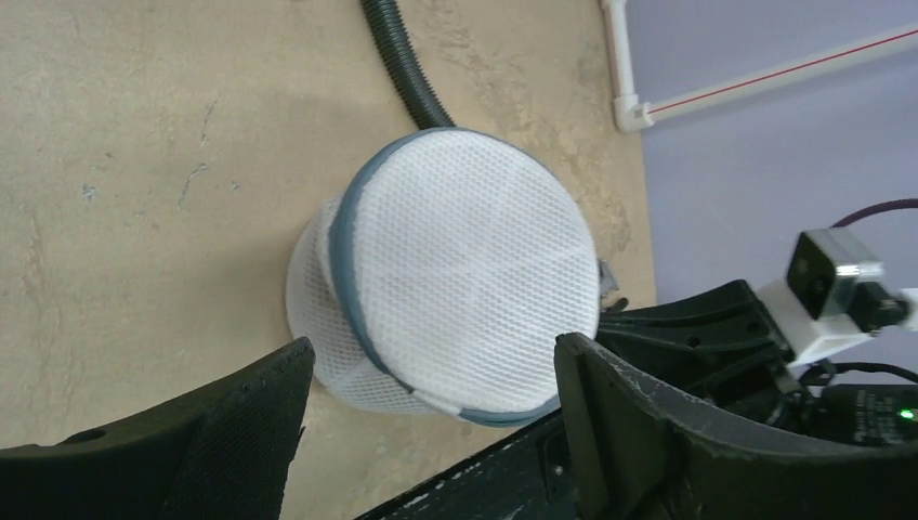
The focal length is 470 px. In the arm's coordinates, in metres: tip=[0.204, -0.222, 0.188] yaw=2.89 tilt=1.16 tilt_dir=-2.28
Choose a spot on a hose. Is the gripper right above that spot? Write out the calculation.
Hose: pixel (434, 114)
Spot straight below the gripper: (229, 334)
Error right in the image: about 0.137 m
Error up in the image: about 0.177 m
Image right, in the arm's axes = (cos(yaw), sin(yaw)) = (cos(2.89), sin(2.89)) = (-0.969, 0.249)
Image up, in the arm's axes = (-sin(yaw), cos(yaw)) = (-0.249, -0.969)
Move = error right * image right + error up * image up = 0.137 * (-0.969, 0.249) + 0.177 * (-0.249, -0.969) = (-0.177, -0.137) m
Goal = tip + move = (0.204, -0.222) + (-0.177, -0.137) = (0.027, -0.359) m
Distance to move = sqrt((-0.177)^2 + (-0.137)^2) = 0.224 m
Lined up (within 0.02 m)? 0.224 >= 0.02, so no
